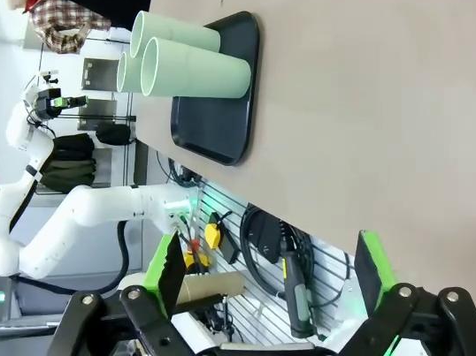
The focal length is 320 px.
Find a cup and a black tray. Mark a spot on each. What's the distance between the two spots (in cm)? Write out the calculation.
Cup: at (178, 69), depth ≈ 42.2 cm
Black tray: at (210, 126), depth ≈ 61.9 cm
Offset across the image ≈ 6.6 cm
Depth offset = 61.9 - 42.2 = 19.7 cm
Straight-line distance = √(offset across the image² + depth offset²) = √(6.6² + 19.7²) = 20.8 cm
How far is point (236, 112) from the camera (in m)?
0.538
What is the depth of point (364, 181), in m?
0.332
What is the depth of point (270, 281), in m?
0.701
